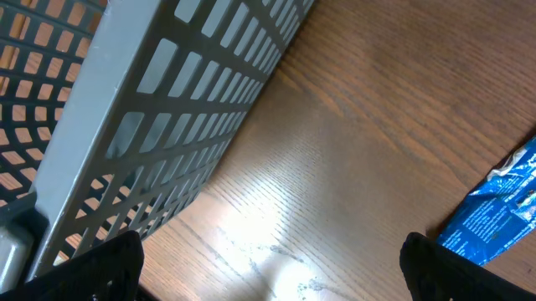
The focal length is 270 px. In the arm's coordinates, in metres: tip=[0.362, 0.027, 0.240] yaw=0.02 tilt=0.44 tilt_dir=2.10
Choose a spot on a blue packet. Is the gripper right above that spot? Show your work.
Blue packet: at (494, 218)
Spot straight below the gripper: (315, 164)
Error right in the picture ~ 0.184 m
Error up in the picture ~ -0.047 m
Picture right, in the arm's axes = (cos(yaw), sin(yaw)) = (cos(0.02), sin(0.02)) = (1.000, 0.020)
Picture up, in the arm's axes = (-sin(yaw), cos(yaw)) = (-0.020, 1.000)
Move = error right * picture right + error up * picture up = 0.184 * (1.000, 0.020) + (-0.047) * (-0.020, 1.000) = (0.185, -0.043) m
Target = tip + move = (0.362, 0.027) + (0.185, -0.043) = (0.547, -0.016) m
Distance to move = sqrt(0.185**2 + (-0.043)**2) = 0.190 m
Lined up (within 0.02 m)? 0.190 >= 0.02, so no
